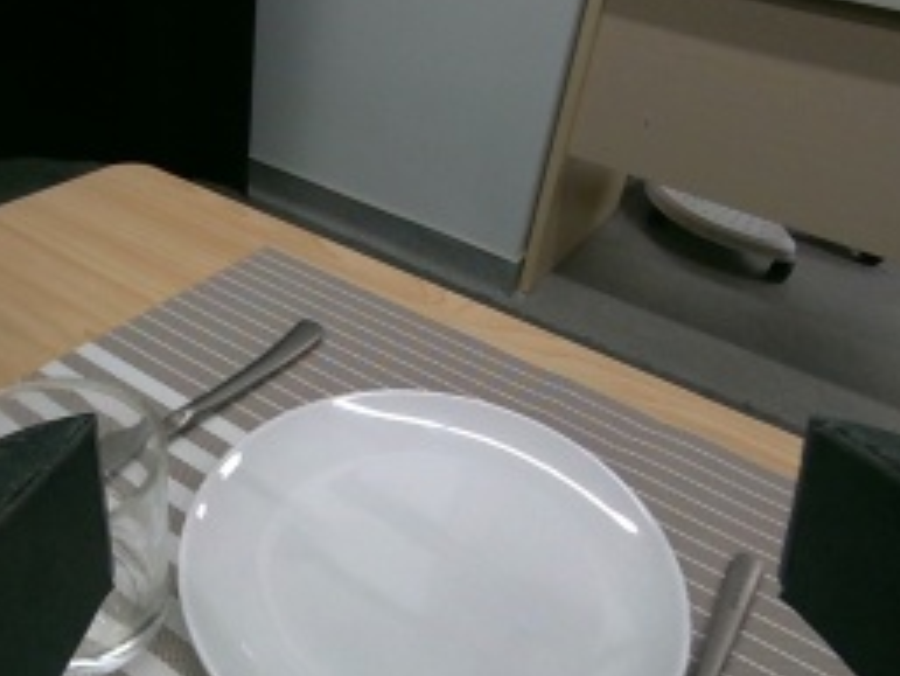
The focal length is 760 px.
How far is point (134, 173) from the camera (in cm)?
58.7
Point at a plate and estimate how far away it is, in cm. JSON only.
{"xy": [432, 579], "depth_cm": 31.3}
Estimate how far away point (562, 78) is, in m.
1.371
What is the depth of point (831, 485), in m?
0.084
